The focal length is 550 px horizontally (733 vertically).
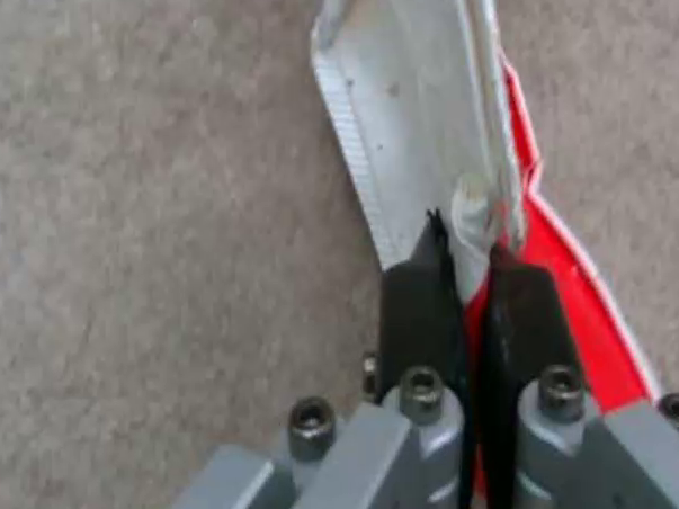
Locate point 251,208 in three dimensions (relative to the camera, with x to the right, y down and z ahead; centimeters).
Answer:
(-2.2, -0.9, 14.6)

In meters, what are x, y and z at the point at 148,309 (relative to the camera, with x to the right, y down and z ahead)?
(-0.044, 0.010, 0.134)

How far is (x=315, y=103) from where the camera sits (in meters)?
0.159

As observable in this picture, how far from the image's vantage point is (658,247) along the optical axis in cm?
16.0

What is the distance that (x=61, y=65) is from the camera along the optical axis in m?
0.153

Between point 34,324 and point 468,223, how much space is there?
0.099 metres

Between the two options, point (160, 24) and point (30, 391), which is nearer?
point (30, 391)

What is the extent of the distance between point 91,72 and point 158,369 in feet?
0.214

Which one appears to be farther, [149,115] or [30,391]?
[149,115]

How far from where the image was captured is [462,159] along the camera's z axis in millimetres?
123

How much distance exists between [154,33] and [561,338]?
0.126 metres

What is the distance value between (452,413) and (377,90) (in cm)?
8.0

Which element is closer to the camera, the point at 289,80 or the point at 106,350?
the point at 106,350

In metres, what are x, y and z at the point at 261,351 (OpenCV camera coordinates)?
(-0.018, 0.018, 0.134)

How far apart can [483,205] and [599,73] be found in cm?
9.3

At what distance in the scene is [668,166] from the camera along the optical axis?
0.561 feet

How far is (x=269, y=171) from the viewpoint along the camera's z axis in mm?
150

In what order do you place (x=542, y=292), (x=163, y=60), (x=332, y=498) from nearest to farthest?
(x=332, y=498) < (x=542, y=292) < (x=163, y=60)

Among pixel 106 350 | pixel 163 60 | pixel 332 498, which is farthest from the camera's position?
pixel 163 60

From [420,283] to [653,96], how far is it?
0.127 meters

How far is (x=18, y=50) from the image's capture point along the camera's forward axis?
153 mm

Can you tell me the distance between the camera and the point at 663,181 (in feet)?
0.554

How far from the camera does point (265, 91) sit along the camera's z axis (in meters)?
0.159
